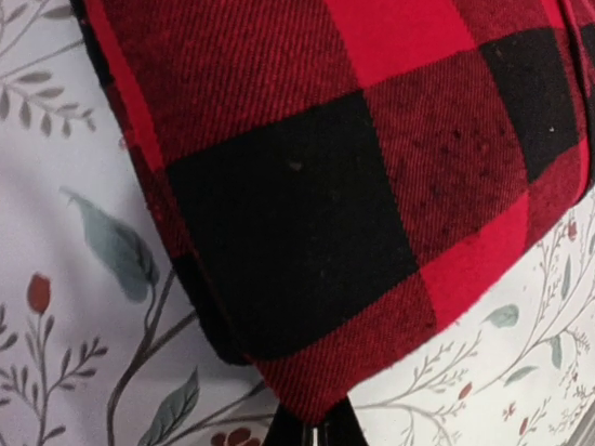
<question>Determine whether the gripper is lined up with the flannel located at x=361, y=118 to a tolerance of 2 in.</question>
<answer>no</answer>
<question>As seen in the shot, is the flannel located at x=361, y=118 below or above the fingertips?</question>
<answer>above</answer>
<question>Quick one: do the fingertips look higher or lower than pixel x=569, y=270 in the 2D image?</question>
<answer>lower</answer>
